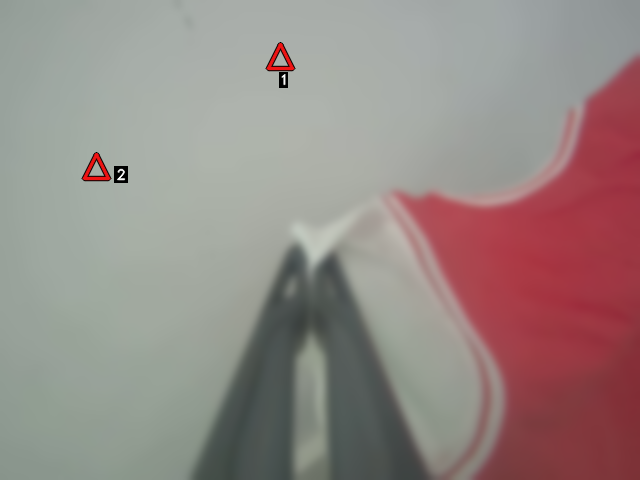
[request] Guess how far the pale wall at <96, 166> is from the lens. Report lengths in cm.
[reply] Around 34.0 cm.
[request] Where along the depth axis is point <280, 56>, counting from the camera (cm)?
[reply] Around 38.0 cm.
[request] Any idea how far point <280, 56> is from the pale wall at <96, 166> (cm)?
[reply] About 23.6 cm apart.
